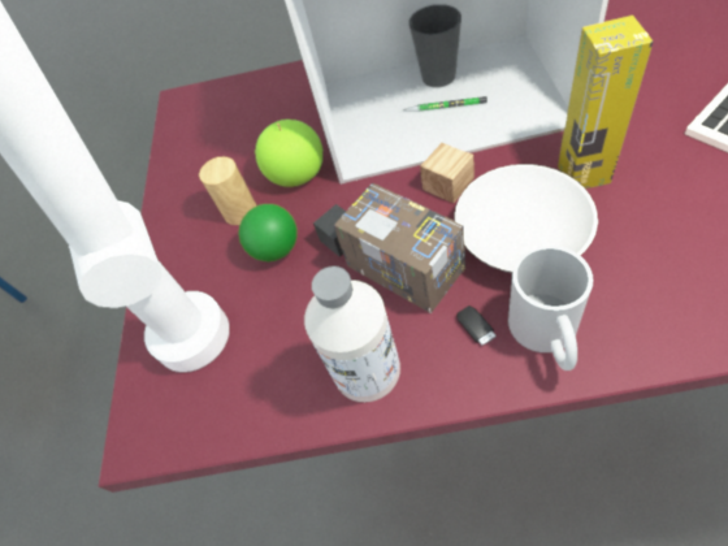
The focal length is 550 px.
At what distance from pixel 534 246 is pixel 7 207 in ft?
7.457

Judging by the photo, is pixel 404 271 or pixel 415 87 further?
pixel 415 87

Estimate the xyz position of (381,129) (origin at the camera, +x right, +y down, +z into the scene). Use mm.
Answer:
(24, -195, 735)

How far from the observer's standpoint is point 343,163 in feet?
2.336

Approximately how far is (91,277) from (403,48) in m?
0.550

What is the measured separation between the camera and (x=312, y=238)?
65.9 centimetres

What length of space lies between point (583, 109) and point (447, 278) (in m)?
0.217

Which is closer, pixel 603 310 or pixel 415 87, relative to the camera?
pixel 603 310

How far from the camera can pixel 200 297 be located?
59.6 cm

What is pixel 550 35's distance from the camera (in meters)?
0.700

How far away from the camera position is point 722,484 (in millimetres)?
1243

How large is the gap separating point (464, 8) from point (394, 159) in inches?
9.66

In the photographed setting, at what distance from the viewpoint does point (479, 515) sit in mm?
1295

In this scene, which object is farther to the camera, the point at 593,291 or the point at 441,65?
the point at 441,65

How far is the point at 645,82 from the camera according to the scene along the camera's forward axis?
707mm

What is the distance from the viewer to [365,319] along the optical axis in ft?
1.433

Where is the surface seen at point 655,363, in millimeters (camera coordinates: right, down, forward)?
(273, 84, 508)

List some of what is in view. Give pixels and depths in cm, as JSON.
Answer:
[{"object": "cube", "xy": [447, 172], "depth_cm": 62.1}, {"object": "cup", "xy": [436, 47], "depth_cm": 69.9}, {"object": "mug", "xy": [551, 287], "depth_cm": 54.8}, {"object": "bowl", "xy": [524, 213], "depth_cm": 62.1}]
